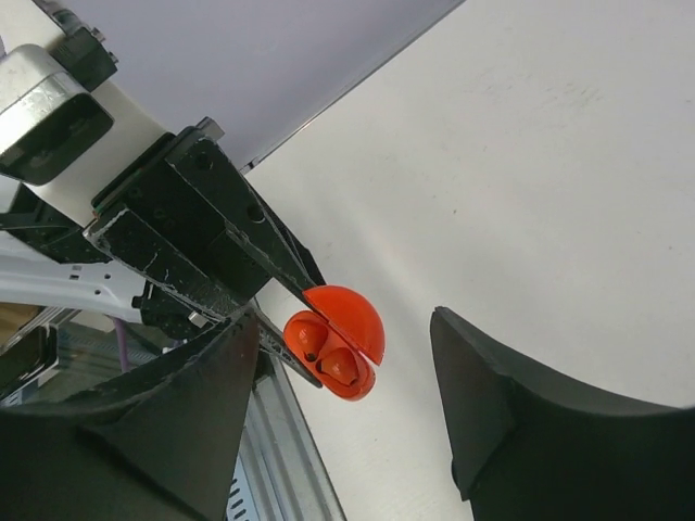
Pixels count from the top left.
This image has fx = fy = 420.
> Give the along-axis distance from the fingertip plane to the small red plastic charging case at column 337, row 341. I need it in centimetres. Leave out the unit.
1.2
